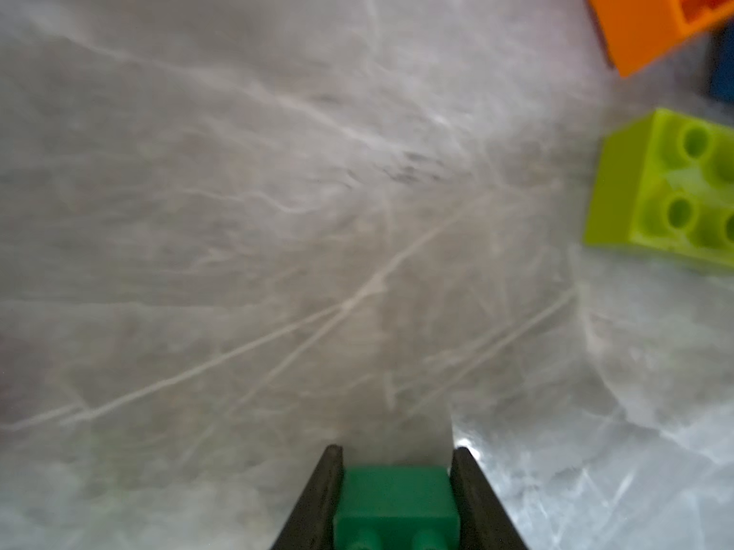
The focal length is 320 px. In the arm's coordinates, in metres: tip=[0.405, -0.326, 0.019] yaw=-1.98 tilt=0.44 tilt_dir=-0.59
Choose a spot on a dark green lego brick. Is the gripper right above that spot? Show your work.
Dark green lego brick: pixel (395, 518)
Where the gripper would land: (395, 466)
Offset right in the picture ~ -0.002 m
Offset up in the picture ~ 0.000 m
Picture right, in the arm's axes = (cos(yaw), sin(yaw)) = (cos(-1.98), sin(-1.98)) = (-0.398, -0.917)
Picture up, in the arm's axes = (-sin(yaw), cos(yaw)) = (0.917, -0.398)
Move = offset right * picture right + offset up * picture up = -0.002 * (-0.398, -0.917) + 0.000 * (0.917, -0.398) = (0.001, 0.002) m
Target = tip + move = (0.405, -0.326) + (0.001, 0.002) = (0.406, -0.324) m
Distance to move = sqrt(0.001**2 + 0.002**2) = 0.002 m
Lined up (within 0.02 m)? 0.002 < 0.02, so yes
